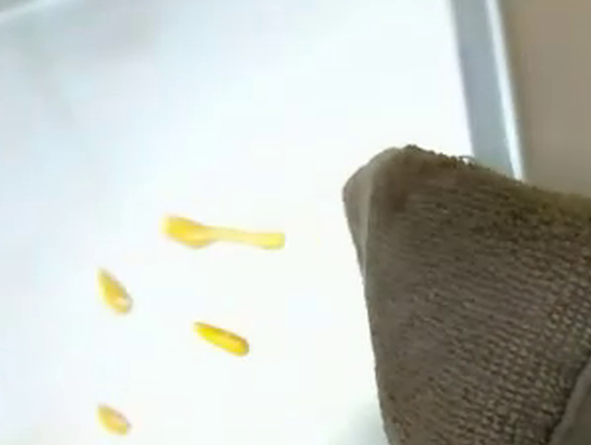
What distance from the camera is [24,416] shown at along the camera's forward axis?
0.313 metres

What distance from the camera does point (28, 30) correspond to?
1.050 ft

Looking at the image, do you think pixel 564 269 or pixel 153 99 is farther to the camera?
pixel 153 99

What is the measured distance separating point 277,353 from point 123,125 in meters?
0.118

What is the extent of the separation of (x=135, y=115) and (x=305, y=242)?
9.3cm

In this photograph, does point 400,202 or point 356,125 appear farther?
point 356,125

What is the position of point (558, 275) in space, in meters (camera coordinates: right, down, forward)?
(0.038, 0.007, 0.101)

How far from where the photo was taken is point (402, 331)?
11.4cm

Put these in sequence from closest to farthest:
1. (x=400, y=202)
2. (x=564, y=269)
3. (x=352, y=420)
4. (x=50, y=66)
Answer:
(x=564, y=269) → (x=400, y=202) → (x=352, y=420) → (x=50, y=66)

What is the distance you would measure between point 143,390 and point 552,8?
0.769 ft

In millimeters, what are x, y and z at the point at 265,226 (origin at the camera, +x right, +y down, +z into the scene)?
(-12, 1, 294)

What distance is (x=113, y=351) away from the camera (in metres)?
0.306

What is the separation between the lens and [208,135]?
0.985 feet

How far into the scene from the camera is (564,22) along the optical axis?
27.4cm

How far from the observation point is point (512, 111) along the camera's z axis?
0.835ft

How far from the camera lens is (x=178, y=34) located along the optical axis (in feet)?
0.999

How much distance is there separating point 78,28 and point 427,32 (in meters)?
0.156
